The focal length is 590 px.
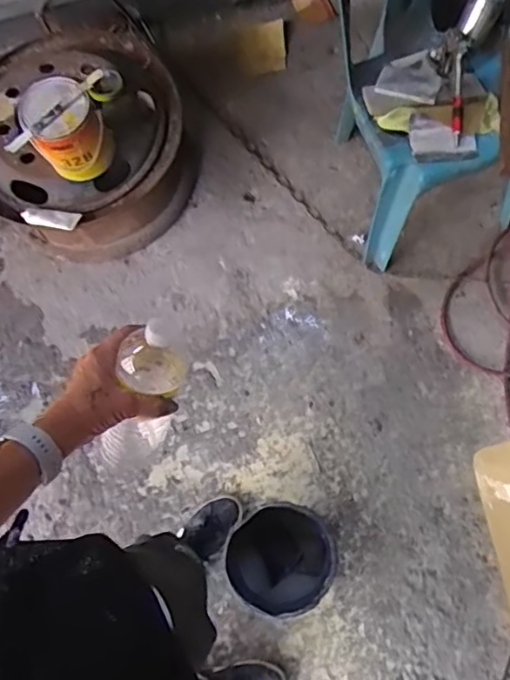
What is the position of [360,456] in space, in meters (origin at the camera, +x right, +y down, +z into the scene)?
(0.261, 0.287, 1.435)

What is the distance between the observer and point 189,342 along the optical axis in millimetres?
1520

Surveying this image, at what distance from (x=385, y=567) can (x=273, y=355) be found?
0.57m

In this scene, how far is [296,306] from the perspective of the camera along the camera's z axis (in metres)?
1.56

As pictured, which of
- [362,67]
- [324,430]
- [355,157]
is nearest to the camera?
[362,67]

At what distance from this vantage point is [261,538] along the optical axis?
1.18 metres

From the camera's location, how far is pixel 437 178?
48.88 inches

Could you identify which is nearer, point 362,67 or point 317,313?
point 362,67

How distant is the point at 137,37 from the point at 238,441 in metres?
1.26

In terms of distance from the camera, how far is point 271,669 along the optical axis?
1.29 m

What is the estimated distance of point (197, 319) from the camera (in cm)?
157.5

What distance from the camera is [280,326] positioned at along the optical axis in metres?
1.50

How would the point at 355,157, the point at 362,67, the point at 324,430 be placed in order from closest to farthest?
the point at 362,67
the point at 324,430
the point at 355,157

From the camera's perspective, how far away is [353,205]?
162.5 cm

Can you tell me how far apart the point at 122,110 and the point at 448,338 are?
979 mm

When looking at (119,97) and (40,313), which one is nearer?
(119,97)

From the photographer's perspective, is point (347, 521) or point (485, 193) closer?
point (347, 521)

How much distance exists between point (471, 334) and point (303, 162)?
65.7 centimetres

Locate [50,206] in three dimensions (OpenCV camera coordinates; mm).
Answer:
(-469, -306, 1398)

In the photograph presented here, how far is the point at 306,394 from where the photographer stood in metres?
1.48

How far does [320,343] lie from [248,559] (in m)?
0.56

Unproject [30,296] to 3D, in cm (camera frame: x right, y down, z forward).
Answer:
(-57.2, -11.0, 155.3)

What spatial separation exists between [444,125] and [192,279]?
75.1cm
